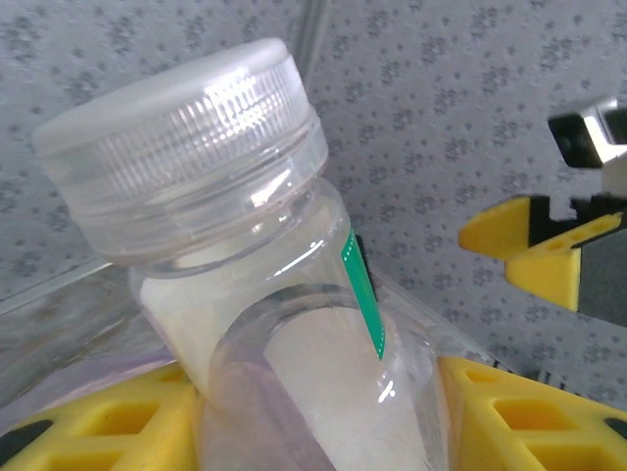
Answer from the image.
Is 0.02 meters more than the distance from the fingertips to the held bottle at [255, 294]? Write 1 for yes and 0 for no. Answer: 0
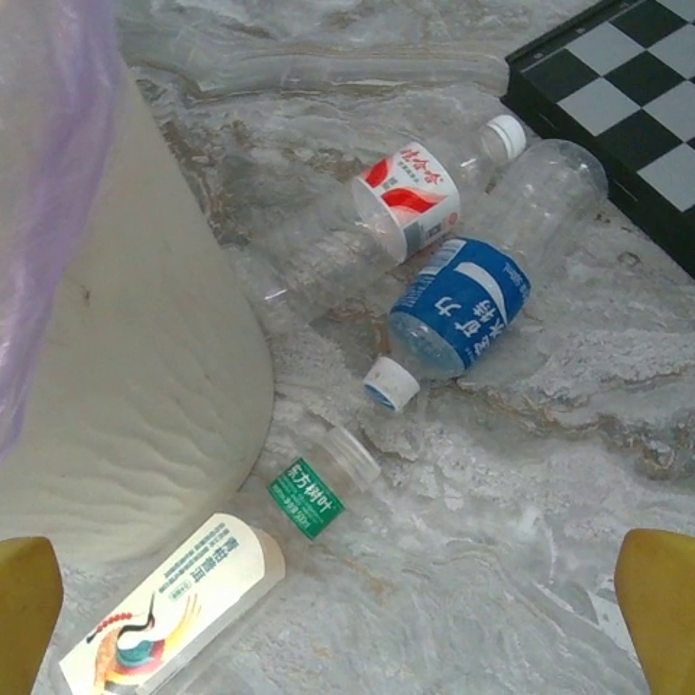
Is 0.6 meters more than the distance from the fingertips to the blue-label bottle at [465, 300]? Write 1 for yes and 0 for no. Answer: 1
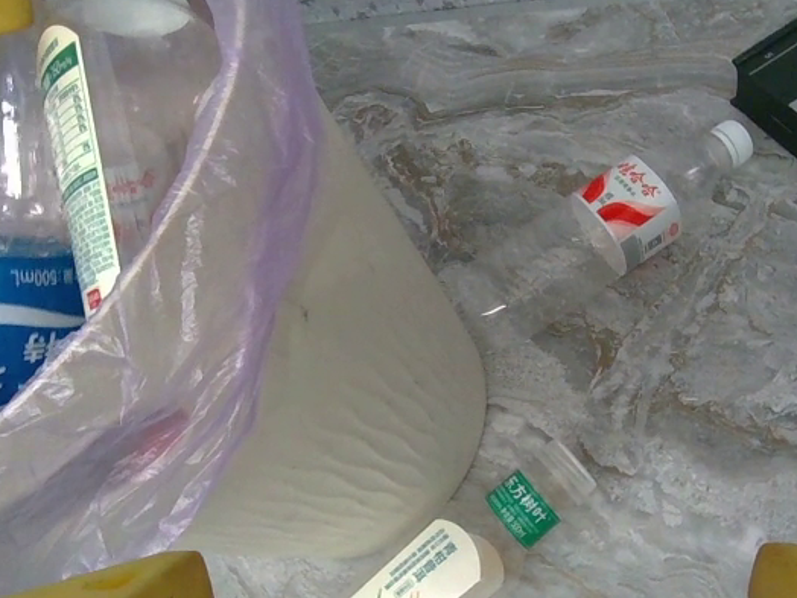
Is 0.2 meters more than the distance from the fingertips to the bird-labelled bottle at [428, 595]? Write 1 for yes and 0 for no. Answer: 0
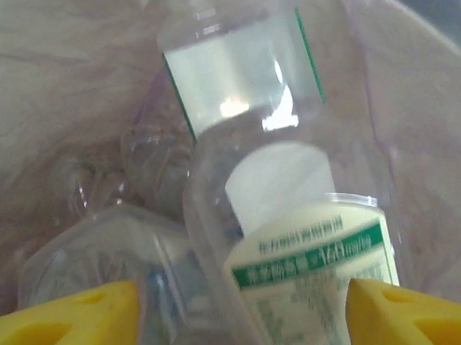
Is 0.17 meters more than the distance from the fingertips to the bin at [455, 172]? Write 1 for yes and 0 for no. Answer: 1
